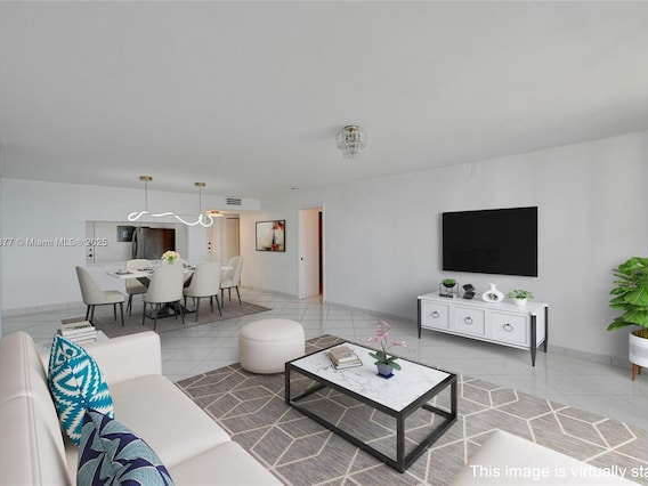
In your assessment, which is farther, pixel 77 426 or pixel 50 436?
pixel 77 426

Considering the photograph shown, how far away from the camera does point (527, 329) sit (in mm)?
3266

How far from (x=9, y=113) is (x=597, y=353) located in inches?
228

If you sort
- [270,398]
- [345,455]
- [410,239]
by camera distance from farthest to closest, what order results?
[410,239]
[270,398]
[345,455]

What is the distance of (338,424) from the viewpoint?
2.26m

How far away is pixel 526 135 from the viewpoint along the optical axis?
310cm

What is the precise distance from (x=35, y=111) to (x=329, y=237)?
445 cm

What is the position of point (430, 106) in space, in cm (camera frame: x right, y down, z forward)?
(81, -103, 243)

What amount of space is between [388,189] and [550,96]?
2.93 meters

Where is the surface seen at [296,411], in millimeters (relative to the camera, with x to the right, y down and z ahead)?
(-208, 1270, 2420)

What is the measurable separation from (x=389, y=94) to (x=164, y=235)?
6.44 m

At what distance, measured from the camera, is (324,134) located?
303cm

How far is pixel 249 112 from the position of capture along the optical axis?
8.30ft

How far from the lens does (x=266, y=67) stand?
188cm

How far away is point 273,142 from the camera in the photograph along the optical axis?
3286mm

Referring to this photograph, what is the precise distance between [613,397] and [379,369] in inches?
80.6

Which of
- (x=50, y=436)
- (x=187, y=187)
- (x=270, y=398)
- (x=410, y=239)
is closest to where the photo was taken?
(x=50, y=436)

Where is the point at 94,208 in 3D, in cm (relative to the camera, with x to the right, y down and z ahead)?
(-427, -65, 600)

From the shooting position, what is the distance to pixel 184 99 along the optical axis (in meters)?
2.31

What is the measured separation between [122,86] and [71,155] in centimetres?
240

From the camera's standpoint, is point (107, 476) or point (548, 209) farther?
point (548, 209)

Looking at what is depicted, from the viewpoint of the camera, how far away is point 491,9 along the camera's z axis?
1.41 metres
